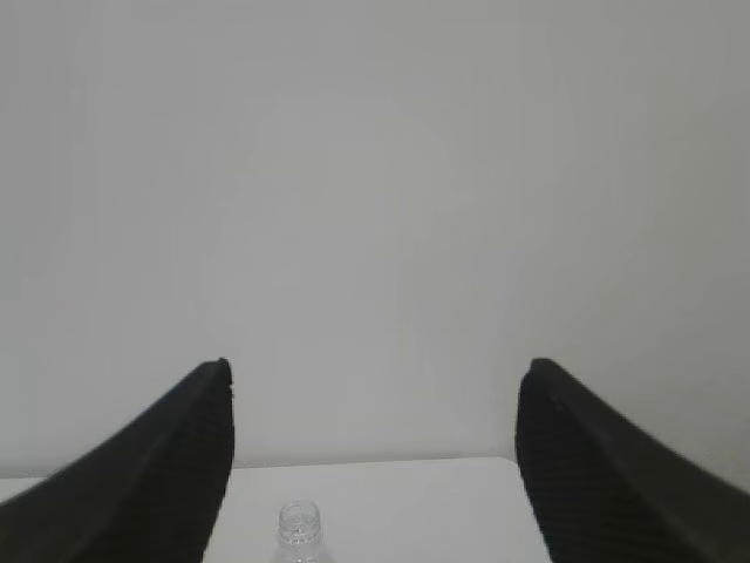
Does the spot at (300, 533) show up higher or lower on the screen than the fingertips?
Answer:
lower
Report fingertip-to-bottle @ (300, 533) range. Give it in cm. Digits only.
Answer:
32.0
